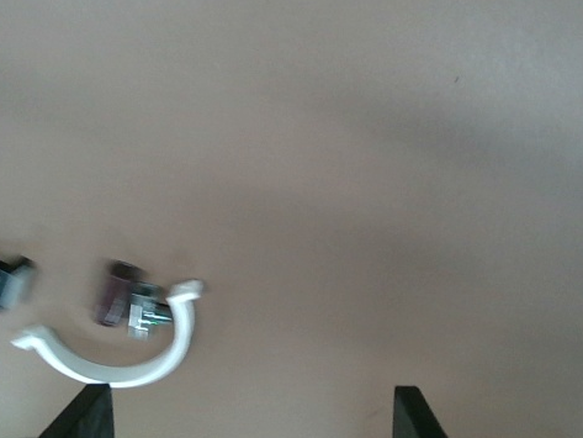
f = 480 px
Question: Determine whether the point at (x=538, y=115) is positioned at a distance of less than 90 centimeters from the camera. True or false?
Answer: true

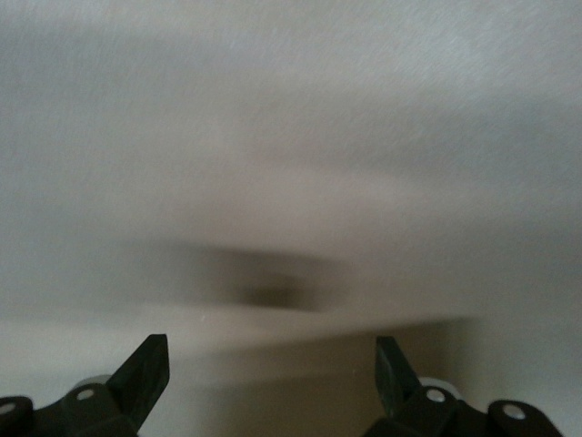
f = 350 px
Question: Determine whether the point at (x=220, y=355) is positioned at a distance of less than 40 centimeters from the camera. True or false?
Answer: true

